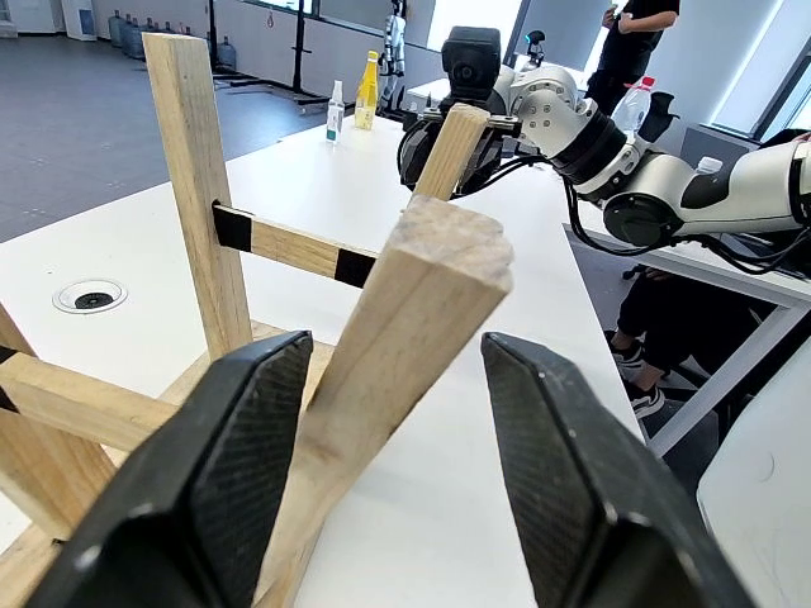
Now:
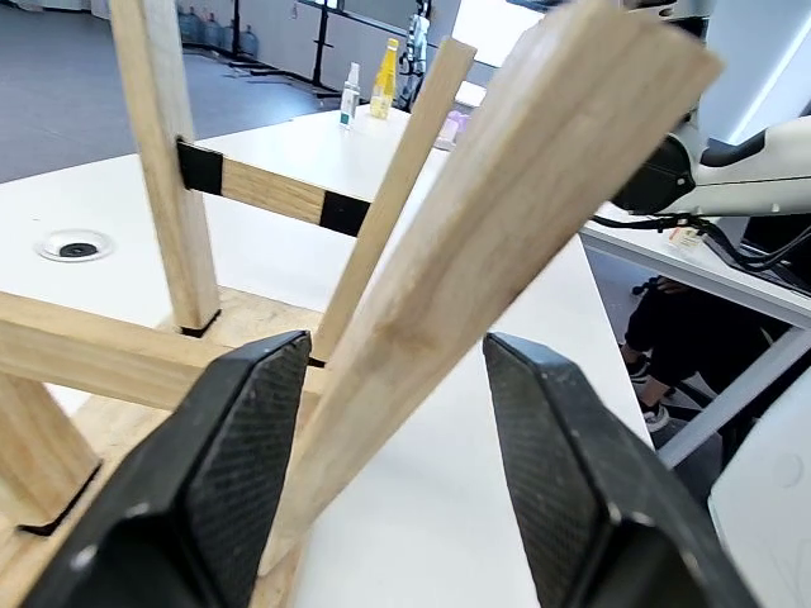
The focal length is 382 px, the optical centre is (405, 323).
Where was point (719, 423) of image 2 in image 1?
[714, 402]
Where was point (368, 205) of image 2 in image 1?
[373, 261]
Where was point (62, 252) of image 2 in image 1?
[78, 304]
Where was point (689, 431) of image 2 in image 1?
[686, 411]
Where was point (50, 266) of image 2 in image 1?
[67, 320]
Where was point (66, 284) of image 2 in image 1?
[90, 335]
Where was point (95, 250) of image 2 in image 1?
[110, 299]
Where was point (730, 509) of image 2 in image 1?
[714, 502]
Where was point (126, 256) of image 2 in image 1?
[140, 301]
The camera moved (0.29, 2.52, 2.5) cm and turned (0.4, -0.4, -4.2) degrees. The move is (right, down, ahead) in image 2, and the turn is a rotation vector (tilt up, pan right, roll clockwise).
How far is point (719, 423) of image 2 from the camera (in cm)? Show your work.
In image 1: (714, 402)
Lens distortion: small
Corrected for the turn = (714, 402) rotated by (-0.4, 0.4, 4.2) degrees = (712, 428)
Shift in x = 712 - 719 = -7 px, too small to triangulate
Depth by eye ≈ 103.4 cm
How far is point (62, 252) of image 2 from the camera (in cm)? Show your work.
In image 1: (78, 304)
Lens distortion: small
Corrected for the turn = (78, 304) rotated by (-0.4, 0.4, 4.2) degrees = (85, 283)
Shift in y = 283 - 252 = 31 px
Pixels from centre = 283 - 323 = -40 px
Depth = (focal length × move down - pixels from centre × move ahead) / shift = (382 × 2.52 - (-40) × 2.5) / 31 = (962.64 - (-100)) / 31 = 1062.64 / 31 = 34.3 cm
